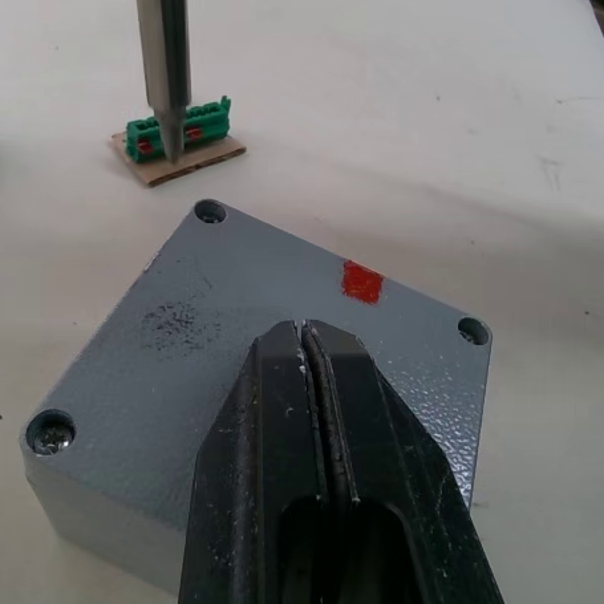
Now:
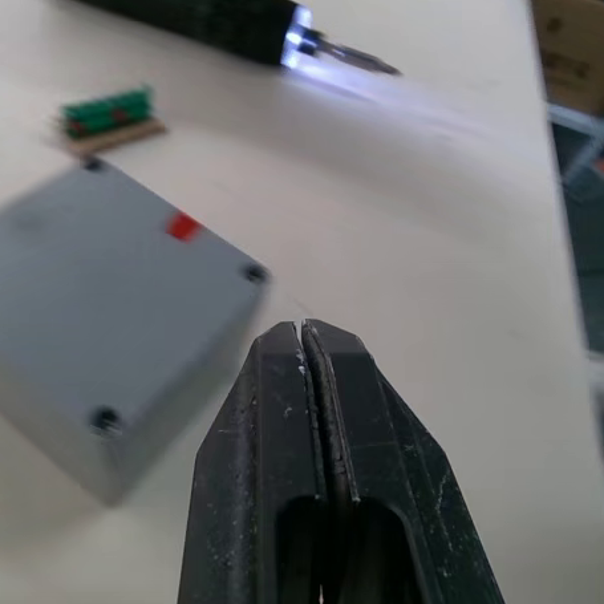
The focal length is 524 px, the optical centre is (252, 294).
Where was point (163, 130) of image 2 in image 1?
[243, 152]
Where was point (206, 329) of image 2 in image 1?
hidden
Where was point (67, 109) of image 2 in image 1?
[133, 127]
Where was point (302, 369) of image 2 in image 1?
on the gripper
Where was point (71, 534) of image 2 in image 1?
out of view
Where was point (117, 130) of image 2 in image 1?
[193, 152]
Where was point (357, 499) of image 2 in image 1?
on the gripper
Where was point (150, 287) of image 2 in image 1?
hidden
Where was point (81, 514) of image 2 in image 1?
out of view
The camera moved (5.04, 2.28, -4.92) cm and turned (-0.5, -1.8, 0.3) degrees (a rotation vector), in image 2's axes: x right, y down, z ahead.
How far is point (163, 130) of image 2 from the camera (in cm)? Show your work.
Match in image 1: (243, 152)
Lens distortion: small
Without the rotation = (243, 152) rotated by (0.5, 1.8, -0.3) degrees = (259, 147)
Disparity in x = 259 - 163 = 96 px
Pixels from centre = 259 - 252 = 7 px
Depth = (focal length · move right - pixels from centre · move ahead) / disparity = (524 · 5.04 - 7 · (-4.92)) / 96 = (2640.96 - (-34.44)) / 96 = 2675.4 / 96 = 27.9 cm
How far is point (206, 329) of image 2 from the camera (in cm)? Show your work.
Match in image 1: hidden, so can't triangulate
Estimated depth ≈ 13.9 cm
